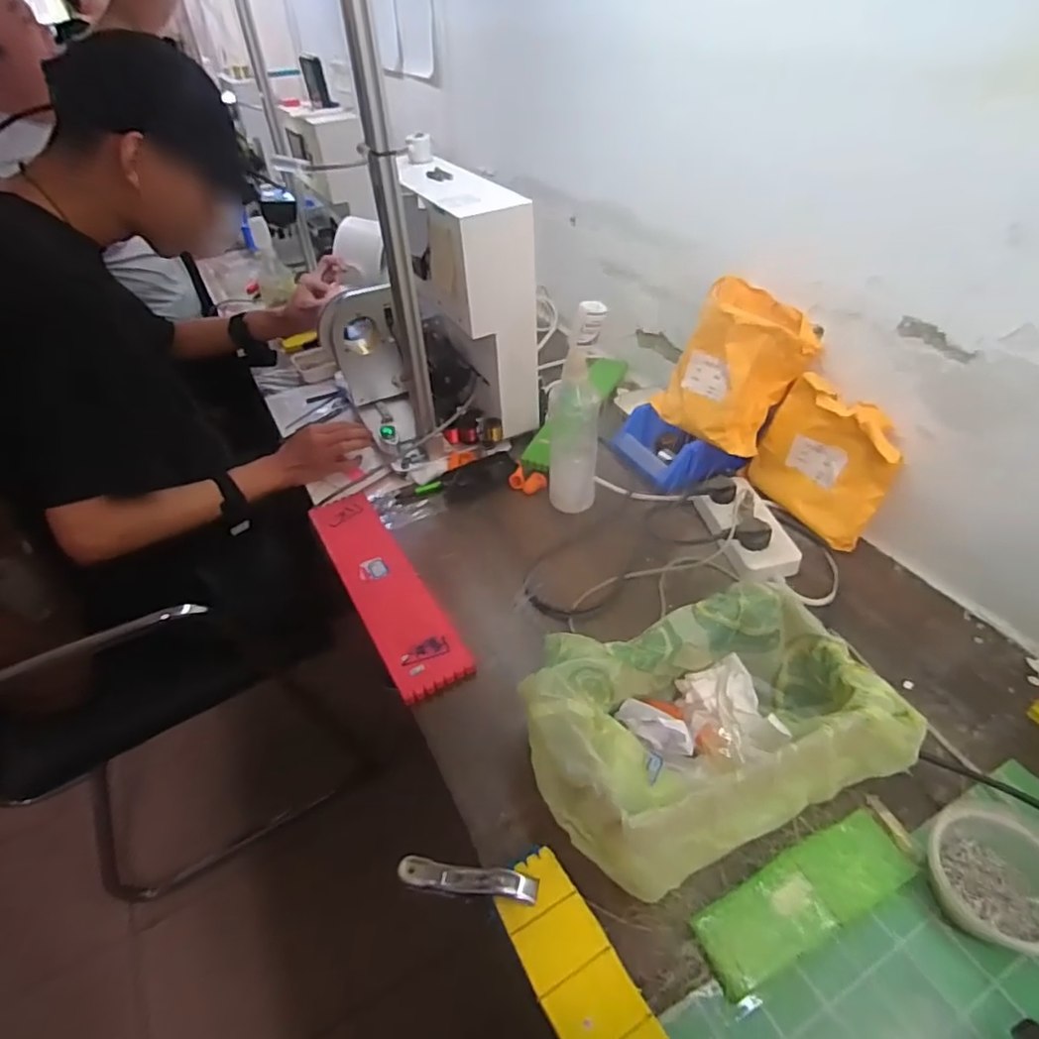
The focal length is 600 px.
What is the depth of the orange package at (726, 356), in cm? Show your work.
Edges: (772, 295), (697, 438)
Physical size ≈ 21.0 cm
Size in pixels = √((772 - 697)² + (438 - 295)²) = 161 px
Distance from the camera = focal length × physical size / size in pixels = 600 × 21.0 / 161 = 78.3 cm
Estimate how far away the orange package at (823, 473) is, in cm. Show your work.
Edges: (874, 405), (802, 523)
Physical size ≈ 17.1 cm
Size in pixels = √((874 - 802)² + (523 - 405)²) = 138 px
Distance from the camera = focal length × physical size / size in pixels = 600 × 17.1 / 138 = 74.3 cm
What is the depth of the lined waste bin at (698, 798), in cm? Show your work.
Edges: (544, 799), (845, 642)
Physical size ≈ 30.4 cm
Size in pixels = √((845 - 544)² + (799 - 642)²) = 339 px
Distance from the camera = focal length × physical size / size in pixels = 600 × 30.4 / 339 = 53.8 cm
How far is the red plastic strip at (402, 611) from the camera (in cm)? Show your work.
Edges: (343, 497), (442, 689)
Physical size ≈ 26.4 cm
Size in pixels = √((442 - 343)² + (689 - 497)²) = 216 px
Distance from the camera = focal length × physical size / size in pixels = 600 × 26.4 / 216 = 73.3 cm
